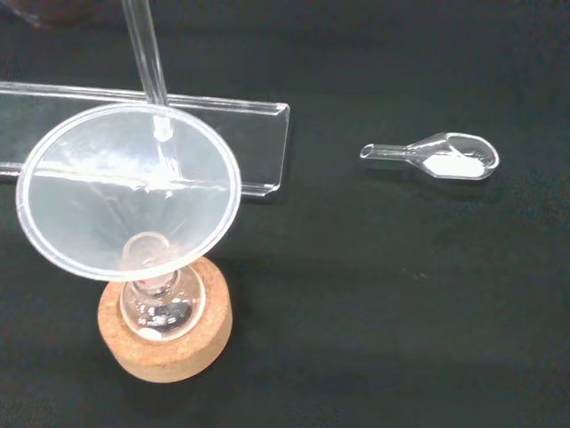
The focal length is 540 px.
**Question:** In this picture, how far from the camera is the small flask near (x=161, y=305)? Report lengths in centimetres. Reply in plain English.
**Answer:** The depth is 32.4 cm.

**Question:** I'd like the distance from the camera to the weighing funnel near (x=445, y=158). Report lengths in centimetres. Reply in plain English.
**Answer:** About 43.0 cm from the camera.

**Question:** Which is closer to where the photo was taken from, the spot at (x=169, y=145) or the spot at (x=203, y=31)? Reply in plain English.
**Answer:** The spot at (x=169, y=145) is nearer the lens.

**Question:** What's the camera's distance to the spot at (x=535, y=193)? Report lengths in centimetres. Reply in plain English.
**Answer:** 43.2 cm from the camera.

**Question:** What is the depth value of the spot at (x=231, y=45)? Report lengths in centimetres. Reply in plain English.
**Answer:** I'd say 53.2 cm.

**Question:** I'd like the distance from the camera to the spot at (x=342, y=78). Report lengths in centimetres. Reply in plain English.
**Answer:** The spot at (x=342, y=78) sits about 50.6 cm away.

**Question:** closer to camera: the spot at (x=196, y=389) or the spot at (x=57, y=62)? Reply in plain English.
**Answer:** It looks like the spot at (x=196, y=389) is nearer.

